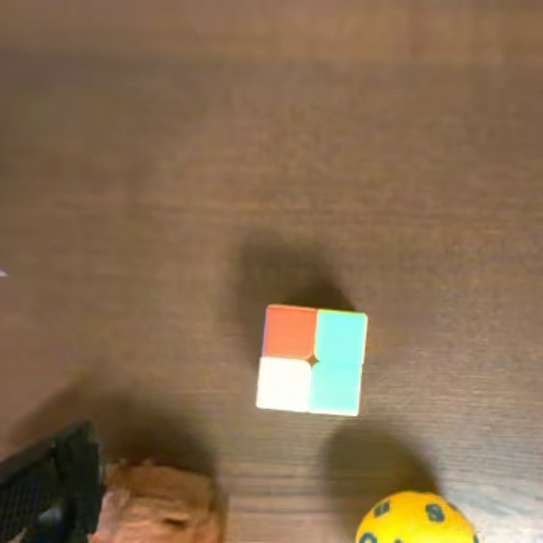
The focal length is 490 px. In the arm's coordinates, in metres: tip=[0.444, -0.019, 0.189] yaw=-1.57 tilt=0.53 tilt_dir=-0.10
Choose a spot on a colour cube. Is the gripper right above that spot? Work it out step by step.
Colour cube: at (312, 356)
Going straight down, the gripper lands at: (318, 370)
Offset right in the image ≈ -0.003 m
Offset up in the image ≈ 0.006 m
Image right, in the arm's axes = (cos(yaw), sin(yaw)) = (cos(-1.57), sin(-1.57)) = (0.001, -1.000)
Image up, in the arm's axes = (-sin(yaw), cos(yaw)) = (1.000, 0.001)
Move = offset right × image right + offset up × image up = -0.003 × (0.001, -1.000) + 0.006 × (1.000, 0.001) = (0.006, 0.003) m
New position = tip + move = (0.444, -0.019) + (0.006, 0.003) = (0.450, -0.016) m
Length of the move = √(0.006² + 0.003²) = 0.007 m
Lined up (within 0.02 m)? 0.007 < 0.02, so yes
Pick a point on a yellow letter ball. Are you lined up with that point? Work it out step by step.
Yellow letter ball: at (412, 518)
Going straight down, the gripper lands at: (318, 370)
Offset right in the image ≈ 0.047 m
Offset up in the image ≈ -0.072 m
Image right, in the arm's axes = (cos(yaw), sin(yaw)) = (cos(-1.57), sin(-1.57)) = (0.001, -1.000)
Image up, in the arm's axes = (-sin(yaw), cos(yaw)) = (1.000, 0.001)
Move = offset right × image right + offset up × image up = 0.047 × (0.001, -1.000) + (-0.072) × (1.000, 0.001) = (-0.072, -0.047) m
New position = tip + move = (0.444, -0.019) + (-0.072, -0.047) = (0.372, -0.066) m
Length of the move = √((-0.072)² + (-0.047)²) = 0.086 m
Lined up (within 0.02 m)? 0.086 ≥ 0.02, so no
